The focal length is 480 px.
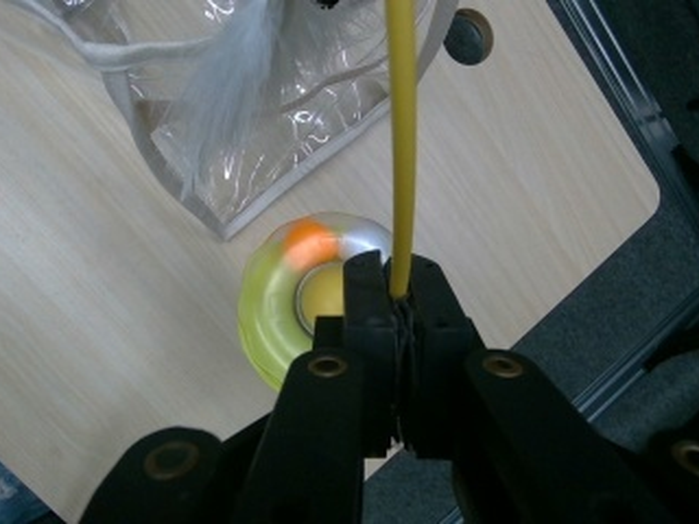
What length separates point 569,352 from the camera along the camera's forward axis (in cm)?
118.9

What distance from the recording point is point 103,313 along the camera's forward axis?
1.204 ft

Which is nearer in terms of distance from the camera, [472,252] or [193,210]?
[193,210]

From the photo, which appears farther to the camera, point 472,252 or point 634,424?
point 634,424

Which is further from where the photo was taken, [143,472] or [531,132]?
[531,132]

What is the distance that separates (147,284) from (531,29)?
0.404m

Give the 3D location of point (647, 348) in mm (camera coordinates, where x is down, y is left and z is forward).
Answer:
(225, -780, 1240)

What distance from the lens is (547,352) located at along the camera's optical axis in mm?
1175

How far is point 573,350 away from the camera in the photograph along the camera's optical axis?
1191 mm

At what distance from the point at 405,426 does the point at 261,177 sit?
324 millimetres

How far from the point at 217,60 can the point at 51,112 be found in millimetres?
130

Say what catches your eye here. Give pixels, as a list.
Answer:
- yellow wand (403,140)

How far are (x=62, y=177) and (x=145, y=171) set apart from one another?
0.196 ft

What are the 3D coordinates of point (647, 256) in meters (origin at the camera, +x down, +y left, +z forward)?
(-0.015, -0.768, 1.221)

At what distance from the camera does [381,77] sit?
40.1cm

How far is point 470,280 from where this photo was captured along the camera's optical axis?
434mm

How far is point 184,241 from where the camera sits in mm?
377

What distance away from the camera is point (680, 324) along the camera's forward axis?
1.256 metres
